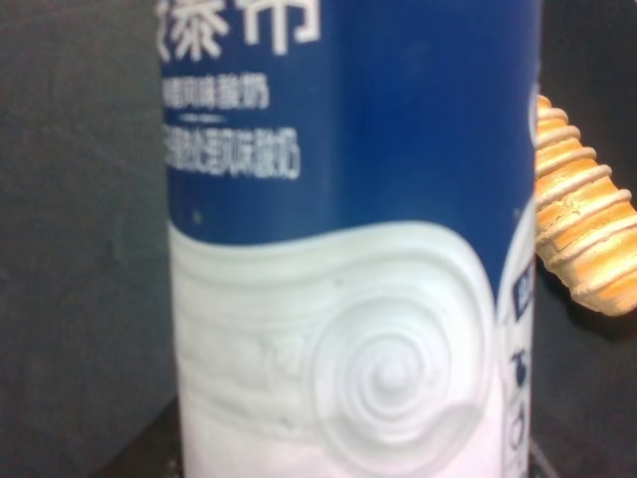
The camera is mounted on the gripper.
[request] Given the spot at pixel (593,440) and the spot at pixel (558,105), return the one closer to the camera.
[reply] spot at pixel (593,440)
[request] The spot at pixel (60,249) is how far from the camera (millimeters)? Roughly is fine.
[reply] 321
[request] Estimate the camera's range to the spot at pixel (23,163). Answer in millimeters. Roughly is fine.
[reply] 342
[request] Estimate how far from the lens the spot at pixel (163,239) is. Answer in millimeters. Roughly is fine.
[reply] 332
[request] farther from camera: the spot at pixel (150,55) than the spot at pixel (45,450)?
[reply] yes
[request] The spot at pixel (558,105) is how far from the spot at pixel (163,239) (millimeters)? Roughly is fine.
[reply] 266
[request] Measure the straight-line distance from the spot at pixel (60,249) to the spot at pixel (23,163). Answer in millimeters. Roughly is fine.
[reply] 60
